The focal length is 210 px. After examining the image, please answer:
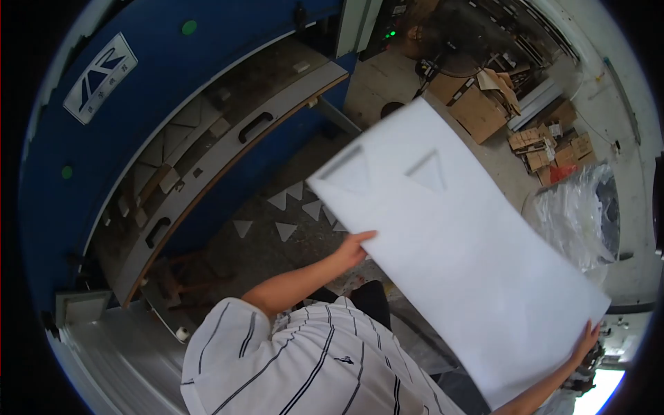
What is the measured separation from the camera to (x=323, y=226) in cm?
153.9

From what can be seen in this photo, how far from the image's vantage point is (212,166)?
593 millimetres

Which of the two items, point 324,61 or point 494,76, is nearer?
point 324,61

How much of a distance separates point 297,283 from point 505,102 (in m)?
2.313

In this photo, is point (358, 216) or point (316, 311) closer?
point (316, 311)

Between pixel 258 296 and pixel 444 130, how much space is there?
745mm

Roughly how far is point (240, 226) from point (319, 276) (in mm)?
1190

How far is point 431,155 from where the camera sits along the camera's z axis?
2.067 feet

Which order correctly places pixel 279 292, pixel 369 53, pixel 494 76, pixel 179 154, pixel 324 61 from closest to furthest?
pixel 279 292, pixel 179 154, pixel 324 61, pixel 369 53, pixel 494 76

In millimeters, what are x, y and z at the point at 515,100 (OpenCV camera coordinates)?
(1989, -1231, 1653)

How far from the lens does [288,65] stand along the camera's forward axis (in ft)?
2.311

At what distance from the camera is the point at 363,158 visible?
0.613 metres

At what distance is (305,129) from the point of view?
1.598m

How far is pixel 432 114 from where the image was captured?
2.165ft

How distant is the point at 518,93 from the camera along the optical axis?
159.5cm

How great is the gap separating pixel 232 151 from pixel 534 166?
3.239 meters

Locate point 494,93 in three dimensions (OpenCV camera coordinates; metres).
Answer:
(1.481, -1.110, 1.498)

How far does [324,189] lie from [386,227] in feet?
0.658

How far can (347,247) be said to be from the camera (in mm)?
549

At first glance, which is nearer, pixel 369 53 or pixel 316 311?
pixel 316 311

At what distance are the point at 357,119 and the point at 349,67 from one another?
0.772 meters

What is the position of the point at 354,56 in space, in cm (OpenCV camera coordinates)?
(4.7, -77.1, 90.2)

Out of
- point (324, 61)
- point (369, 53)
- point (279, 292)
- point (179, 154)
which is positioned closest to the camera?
point (279, 292)
